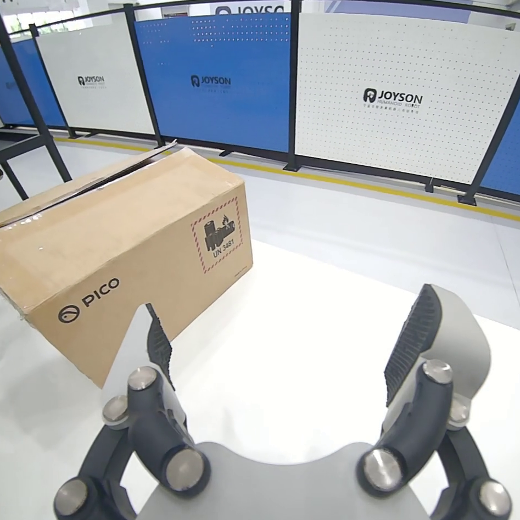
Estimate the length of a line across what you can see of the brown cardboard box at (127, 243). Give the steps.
Physical size ~ 28.7 cm
Opposite edges: (21, 314), (233, 174)
Apparent size = sqrt((233 - 21)**2 + (314 - 174)**2) = 254 px
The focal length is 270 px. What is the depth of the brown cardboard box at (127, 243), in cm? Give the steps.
Depth = focal length * physical size / apparent size = 270 * 28.7 / 254 = 30.5 cm
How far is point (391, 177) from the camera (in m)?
2.231
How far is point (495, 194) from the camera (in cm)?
198.2
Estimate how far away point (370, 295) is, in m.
0.452
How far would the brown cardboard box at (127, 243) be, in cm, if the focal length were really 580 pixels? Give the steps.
Depth = focal length * physical size / apparent size = 580 * 28.7 / 254 = 65.5 cm
